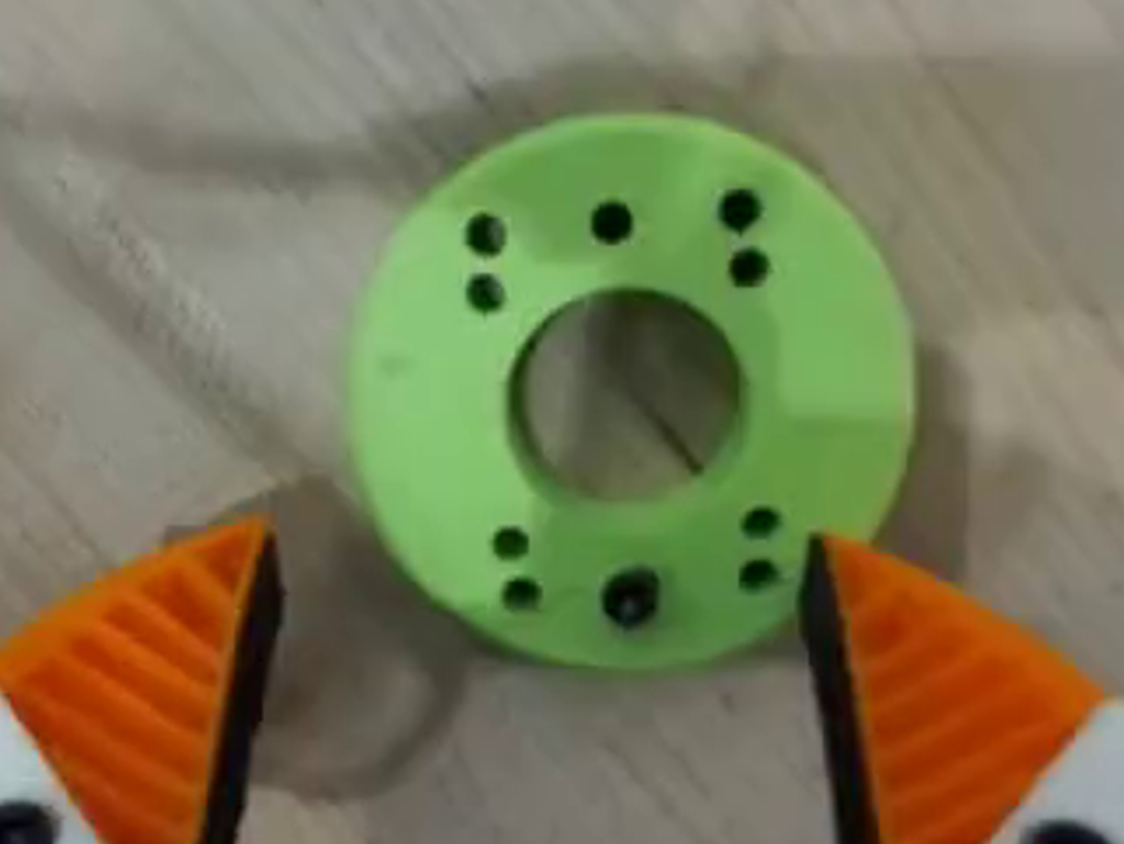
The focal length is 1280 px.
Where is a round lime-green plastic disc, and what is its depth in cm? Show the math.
Position in the image: (530, 555)
Edges: (351, 392), (912, 392)
Size in pixels = 912 - 351 = 561 px
Real size ≈ 9.1 cm
Distance = focal length * real size / size in pixels = 1280 * 9.1 / 561 = 20.8 cm
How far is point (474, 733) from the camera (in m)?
0.235
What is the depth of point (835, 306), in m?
0.205
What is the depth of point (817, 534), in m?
0.194
